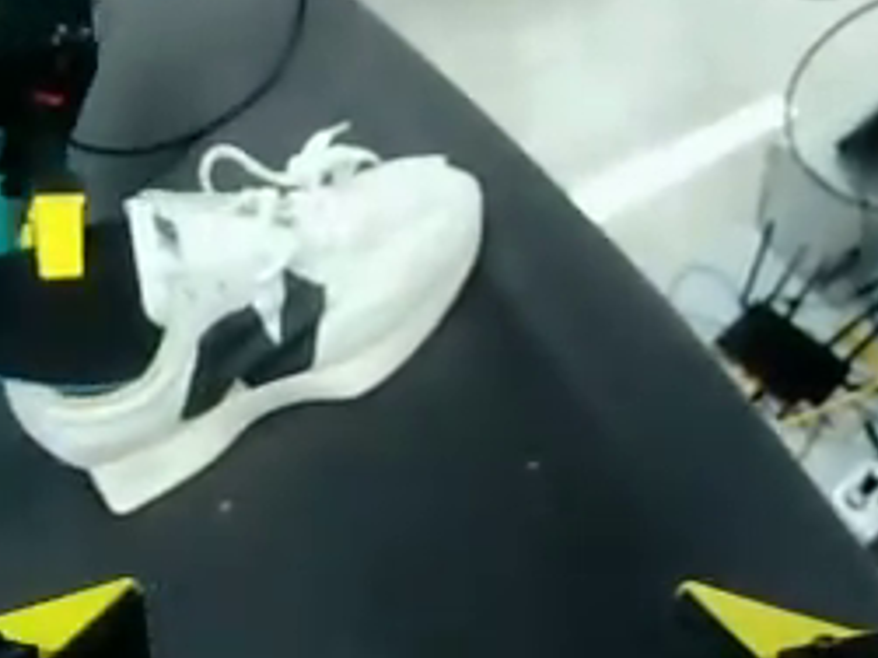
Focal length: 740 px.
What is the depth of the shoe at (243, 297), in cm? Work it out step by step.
True size ≈ 12.8 cm
Opposite edges: (192, 195), (297, 404)
Apparent size = √((297 − 192)² + (404 − 195)²) = 234 px
Distance from the camera = focal length × true size / apparent size = 740 × 12.8 / 234 = 40.5 cm
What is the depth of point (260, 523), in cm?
37.3
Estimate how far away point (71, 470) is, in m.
0.418
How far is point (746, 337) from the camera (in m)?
1.073
